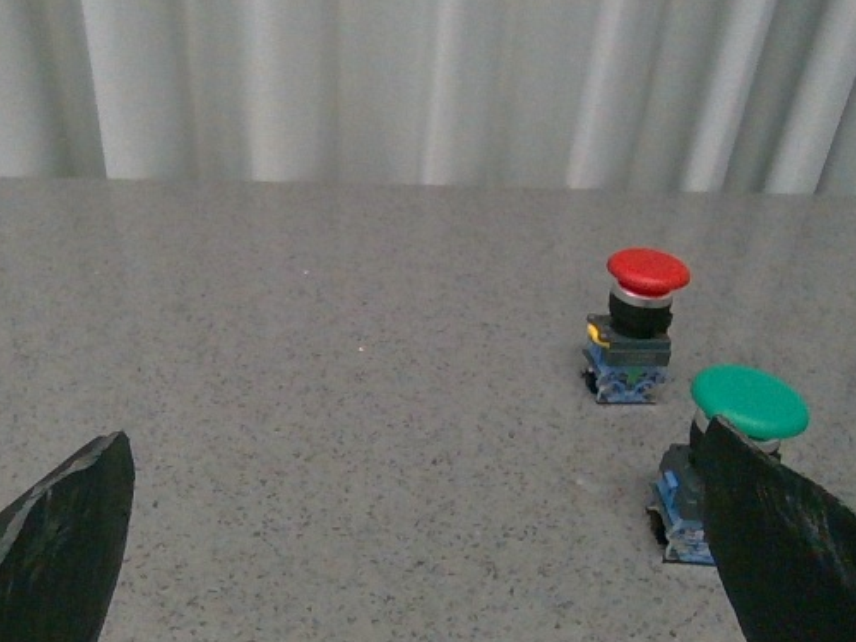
The lateral shift required before the jaws line up with the red button at (646, 273) is 5.5 inches right.
The green button at (745, 396) lies to the gripper's right.
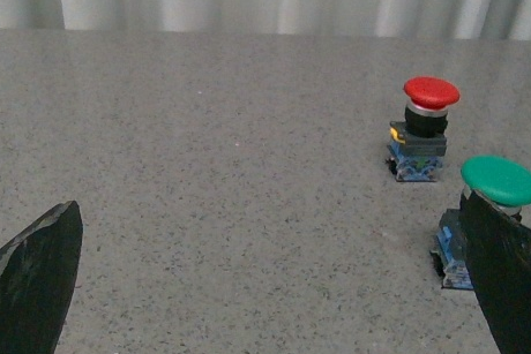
The lateral shift required before the jaws line up with the green button at (500, 178) is 5.5 inches right.
The red button at (427, 91) lies to the gripper's right.
